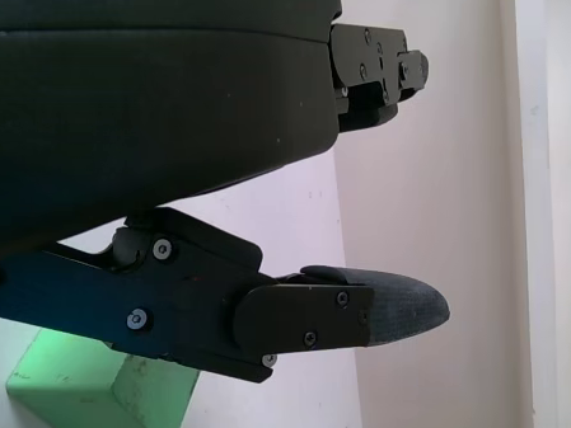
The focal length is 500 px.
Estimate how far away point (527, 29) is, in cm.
45.5
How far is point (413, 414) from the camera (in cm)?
61.9
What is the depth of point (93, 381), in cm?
15.3
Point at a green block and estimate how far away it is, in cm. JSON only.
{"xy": [107, 394], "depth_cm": 15.1}
